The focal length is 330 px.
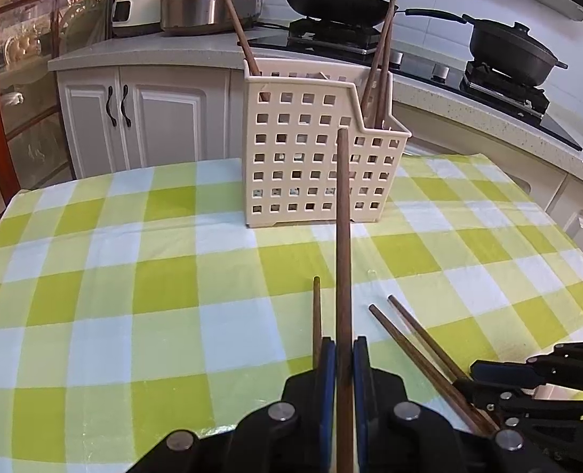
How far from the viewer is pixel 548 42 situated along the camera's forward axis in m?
0.701

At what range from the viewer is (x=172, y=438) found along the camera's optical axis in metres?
0.065

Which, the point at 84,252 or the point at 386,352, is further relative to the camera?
the point at 84,252

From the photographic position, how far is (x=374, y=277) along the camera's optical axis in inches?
11.09

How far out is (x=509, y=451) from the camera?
0.161 feet

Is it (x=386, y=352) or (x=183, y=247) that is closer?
(x=386, y=352)

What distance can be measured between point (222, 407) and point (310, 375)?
0.125 meters

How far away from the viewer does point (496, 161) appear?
0.535 m

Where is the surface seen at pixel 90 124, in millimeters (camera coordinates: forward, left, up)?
(907, 681, 382)

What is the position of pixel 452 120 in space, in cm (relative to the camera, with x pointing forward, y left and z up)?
(51.8, -28.0, 21.9)

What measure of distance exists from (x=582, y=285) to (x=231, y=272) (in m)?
0.422

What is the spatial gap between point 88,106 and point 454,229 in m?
1.083

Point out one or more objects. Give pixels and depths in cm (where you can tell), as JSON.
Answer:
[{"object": "green-and-white checked cloth", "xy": [132, 290], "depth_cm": 25.2}, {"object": "lidded pan", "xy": [510, 49], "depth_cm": 54.0}, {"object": "wok", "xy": [333, 2], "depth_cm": 63.1}, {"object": "cream perforated utensil basket", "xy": [313, 151], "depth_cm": 27.2}, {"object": "dark wooden chopstick", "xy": [342, 246]}]

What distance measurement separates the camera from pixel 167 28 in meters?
0.818

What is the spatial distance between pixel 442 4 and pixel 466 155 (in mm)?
695

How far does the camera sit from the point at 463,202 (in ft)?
1.317

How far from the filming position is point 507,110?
0.544 m

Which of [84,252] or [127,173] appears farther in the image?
[127,173]
